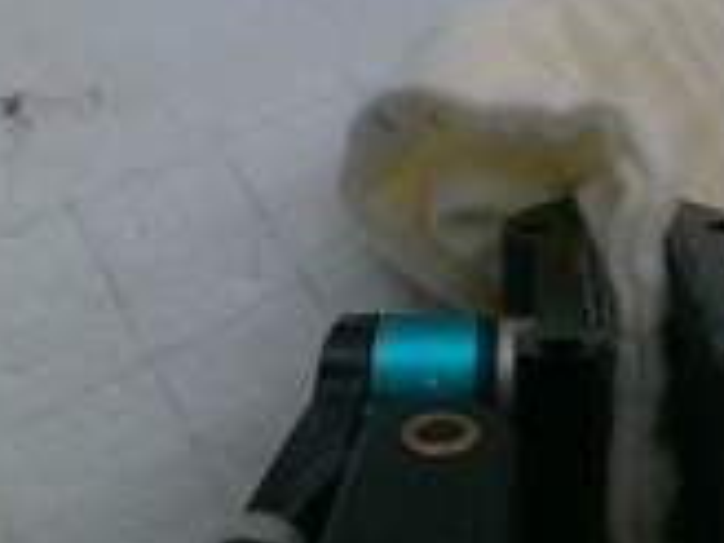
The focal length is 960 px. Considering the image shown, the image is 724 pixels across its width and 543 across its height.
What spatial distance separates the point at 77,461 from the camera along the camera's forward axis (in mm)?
110

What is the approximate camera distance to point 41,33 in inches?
5.55

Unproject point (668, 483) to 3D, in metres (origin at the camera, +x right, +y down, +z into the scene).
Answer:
(0.028, 0.019, 0.085)

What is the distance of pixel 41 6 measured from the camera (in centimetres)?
14.3

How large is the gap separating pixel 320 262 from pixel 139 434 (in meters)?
0.029

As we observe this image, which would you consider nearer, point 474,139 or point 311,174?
point 474,139

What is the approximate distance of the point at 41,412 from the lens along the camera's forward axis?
113 millimetres

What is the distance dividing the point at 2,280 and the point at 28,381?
1.4 centimetres

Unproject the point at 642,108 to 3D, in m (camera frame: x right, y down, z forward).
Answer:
(0.027, -0.016, 0.089)

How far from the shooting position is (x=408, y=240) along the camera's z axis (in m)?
0.097

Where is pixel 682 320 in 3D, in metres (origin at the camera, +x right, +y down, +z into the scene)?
(0.029, 0.004, 0.083)

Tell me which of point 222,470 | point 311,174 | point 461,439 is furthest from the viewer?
point 311,174

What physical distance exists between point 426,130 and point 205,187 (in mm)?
45

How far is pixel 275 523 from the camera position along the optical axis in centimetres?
6.9

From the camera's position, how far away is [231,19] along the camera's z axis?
0.143m

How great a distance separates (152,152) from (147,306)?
23mm

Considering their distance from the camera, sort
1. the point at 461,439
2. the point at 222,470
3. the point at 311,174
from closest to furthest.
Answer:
1. the point at 461,439
2. the point at 222,470
3. the point at 311,174

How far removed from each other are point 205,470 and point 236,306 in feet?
0.066

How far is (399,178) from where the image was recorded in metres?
0.095

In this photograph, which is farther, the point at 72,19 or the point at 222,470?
the point at 72,19

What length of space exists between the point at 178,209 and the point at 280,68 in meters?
0.027

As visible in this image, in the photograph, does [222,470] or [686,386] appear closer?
[686,386]

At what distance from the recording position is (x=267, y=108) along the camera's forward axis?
0.440 feet
